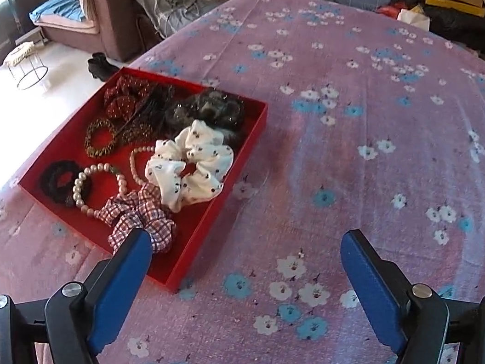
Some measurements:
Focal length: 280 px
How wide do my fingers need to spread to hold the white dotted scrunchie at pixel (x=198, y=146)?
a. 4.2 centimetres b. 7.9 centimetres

b. 7.9 centimetres

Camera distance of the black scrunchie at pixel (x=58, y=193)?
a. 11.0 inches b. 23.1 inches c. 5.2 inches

a. 11.0 inches

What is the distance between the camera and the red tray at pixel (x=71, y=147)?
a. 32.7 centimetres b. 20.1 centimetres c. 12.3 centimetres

a. 32.7 centimetres

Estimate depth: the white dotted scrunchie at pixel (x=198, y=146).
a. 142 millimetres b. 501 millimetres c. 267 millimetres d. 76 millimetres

c. 267 millimetres

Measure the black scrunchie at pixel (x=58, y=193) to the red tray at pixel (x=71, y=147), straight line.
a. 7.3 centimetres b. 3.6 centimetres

a. 7.3 centimetres

